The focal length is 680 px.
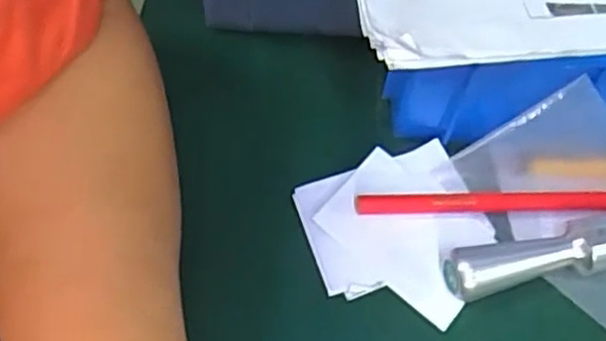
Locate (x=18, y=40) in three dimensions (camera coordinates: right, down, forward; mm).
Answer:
(-91, -42, 217)

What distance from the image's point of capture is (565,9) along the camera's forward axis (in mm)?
273

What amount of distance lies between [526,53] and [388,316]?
12.4cm

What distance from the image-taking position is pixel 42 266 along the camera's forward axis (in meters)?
0.228

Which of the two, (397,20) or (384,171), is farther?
(384,171)

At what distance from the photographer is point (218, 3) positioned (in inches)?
13.65

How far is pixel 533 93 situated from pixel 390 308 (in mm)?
114

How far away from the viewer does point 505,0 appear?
276 millimetres

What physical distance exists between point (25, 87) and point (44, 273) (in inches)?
2.48

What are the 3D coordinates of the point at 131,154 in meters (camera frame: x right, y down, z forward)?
(-0.063, -0.006, 0.251)

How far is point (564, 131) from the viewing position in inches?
12.45

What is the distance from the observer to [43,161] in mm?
240

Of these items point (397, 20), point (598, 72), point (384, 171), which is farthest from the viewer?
point (384, 171)

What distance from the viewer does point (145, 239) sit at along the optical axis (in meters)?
0.239

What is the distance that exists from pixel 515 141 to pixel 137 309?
0.620 ft

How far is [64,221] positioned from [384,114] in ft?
0.582

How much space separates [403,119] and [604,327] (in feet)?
0.418

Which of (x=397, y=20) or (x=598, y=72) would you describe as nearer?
(x=397, y=20)

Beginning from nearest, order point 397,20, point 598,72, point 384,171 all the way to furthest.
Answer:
point 397,20 → point 598,72 → point 384,171

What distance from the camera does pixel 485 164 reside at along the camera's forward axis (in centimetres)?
32.2

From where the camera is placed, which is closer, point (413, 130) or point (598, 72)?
point (598, 72)

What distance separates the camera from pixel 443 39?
26.1 cm

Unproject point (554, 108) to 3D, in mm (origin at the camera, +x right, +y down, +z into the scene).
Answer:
(112, -28, 304)
